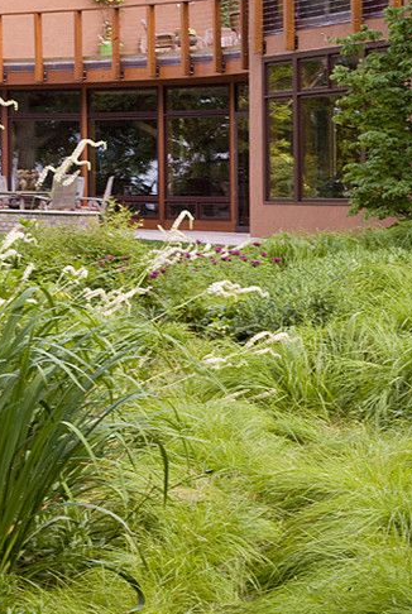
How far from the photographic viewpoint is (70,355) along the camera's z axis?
13.8 ft

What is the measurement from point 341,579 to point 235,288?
1249 mm

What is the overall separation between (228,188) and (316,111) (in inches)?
235

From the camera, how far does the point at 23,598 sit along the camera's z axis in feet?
13.3

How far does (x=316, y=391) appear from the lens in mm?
7171

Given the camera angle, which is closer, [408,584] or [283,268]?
[408,584]

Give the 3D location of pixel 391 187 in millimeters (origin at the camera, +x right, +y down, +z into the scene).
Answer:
(2050, -1319, 15797)

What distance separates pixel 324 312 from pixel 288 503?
362 cm

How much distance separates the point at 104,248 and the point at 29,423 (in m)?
8.10

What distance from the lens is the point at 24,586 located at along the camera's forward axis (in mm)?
4197

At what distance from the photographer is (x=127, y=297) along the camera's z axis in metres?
4.47

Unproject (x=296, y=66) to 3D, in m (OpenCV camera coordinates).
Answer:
(1.30, -3.45, 20.61)

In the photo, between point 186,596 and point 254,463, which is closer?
point 186,596

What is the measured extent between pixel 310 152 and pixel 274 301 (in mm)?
11673

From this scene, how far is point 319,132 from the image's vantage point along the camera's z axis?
20186 mm

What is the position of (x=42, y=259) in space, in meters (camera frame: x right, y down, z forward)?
(-1.30, -0.37, 11.38)

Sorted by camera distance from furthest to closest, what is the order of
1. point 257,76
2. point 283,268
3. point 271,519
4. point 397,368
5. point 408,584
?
point 257,76
point 283,268
point 397,368
point 271,519
point 408,584

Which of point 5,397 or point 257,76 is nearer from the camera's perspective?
point 5,397

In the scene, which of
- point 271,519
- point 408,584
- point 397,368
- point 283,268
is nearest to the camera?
point 408,584

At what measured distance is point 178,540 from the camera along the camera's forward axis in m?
4.63

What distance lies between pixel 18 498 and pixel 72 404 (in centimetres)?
33

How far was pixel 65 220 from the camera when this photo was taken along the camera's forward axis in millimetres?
17496

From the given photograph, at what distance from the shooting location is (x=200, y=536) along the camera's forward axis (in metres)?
4.67
